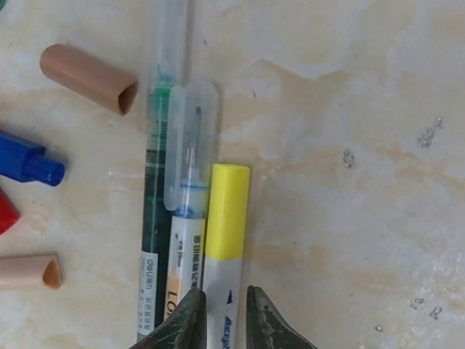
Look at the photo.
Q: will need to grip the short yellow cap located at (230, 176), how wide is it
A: 12 mm
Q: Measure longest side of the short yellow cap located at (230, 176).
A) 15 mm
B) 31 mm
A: B
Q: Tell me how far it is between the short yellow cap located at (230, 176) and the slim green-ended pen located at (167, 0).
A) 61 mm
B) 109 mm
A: A
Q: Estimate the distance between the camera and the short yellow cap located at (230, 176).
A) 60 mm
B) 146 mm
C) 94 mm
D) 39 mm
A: B
